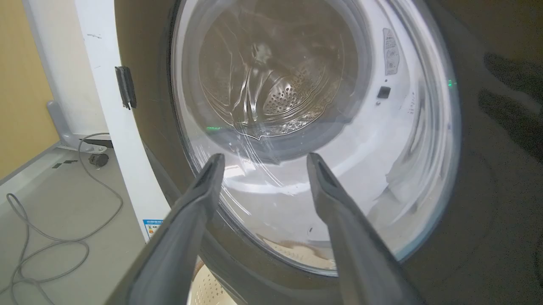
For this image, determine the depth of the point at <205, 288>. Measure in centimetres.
44.1
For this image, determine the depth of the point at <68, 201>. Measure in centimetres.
68.9
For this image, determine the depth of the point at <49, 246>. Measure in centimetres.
55.0
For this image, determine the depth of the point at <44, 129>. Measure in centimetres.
76.9
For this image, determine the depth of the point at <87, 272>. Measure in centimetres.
50.8
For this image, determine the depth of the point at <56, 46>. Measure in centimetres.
72.0
